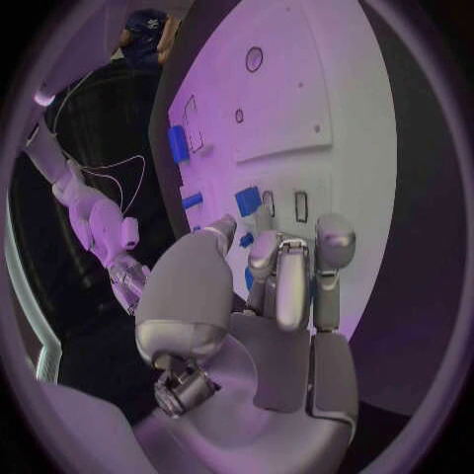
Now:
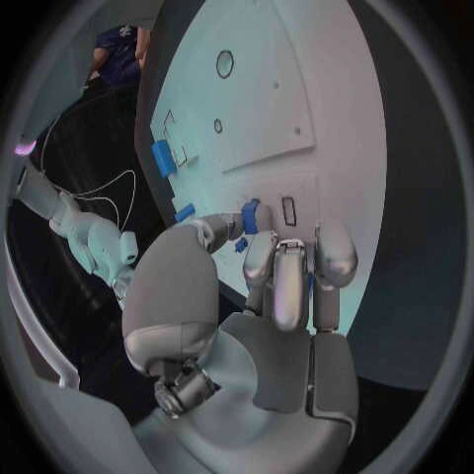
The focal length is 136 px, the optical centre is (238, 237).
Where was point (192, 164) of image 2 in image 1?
[206, 152]
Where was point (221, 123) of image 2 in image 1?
[243, 114]
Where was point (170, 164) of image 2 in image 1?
[183, 151]
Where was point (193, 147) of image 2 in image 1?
[210, 135]
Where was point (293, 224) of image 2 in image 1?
[304, 220]
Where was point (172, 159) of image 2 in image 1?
[186, 145]
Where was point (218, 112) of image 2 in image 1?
[241, 103]
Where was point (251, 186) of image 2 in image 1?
[265, 178]
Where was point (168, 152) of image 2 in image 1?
[183, 138]
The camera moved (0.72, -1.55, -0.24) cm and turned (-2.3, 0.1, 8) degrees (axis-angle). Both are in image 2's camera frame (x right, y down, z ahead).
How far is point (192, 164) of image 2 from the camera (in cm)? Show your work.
Match in image 1: (206, 152)
Lens distortion: too large to triangulate
Estimated depth ≈ 20.0 cm
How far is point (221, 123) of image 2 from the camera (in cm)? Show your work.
Match in image 1: (243, 114)
Lens distortion: too large to triangulate
Estimated depth ≈ 11.9 cm
